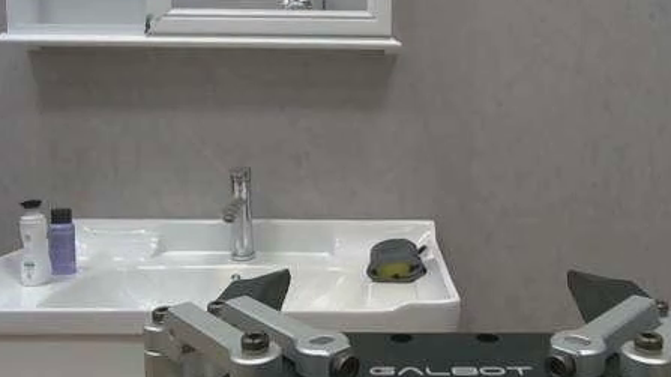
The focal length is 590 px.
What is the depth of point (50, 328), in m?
0.795
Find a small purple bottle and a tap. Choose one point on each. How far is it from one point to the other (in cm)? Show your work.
Small purple bottle: pixel (63, 254), depth ≈ 106.0 cm
Tap: pixel (236, 214), depth ≈ 109.3 cm
Difference in the image plane ≈ 31.7 cm
Depth difference = 109.3 - 106.0 = 3.3 cm
Distance = √(difference in the image plane² + depth difference²) = √(31.7² + 3.3²) = 31.9 cm
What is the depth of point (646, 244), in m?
1.318
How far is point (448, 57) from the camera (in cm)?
126.5
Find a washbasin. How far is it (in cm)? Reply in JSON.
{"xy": [140, 266], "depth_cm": 114.7}
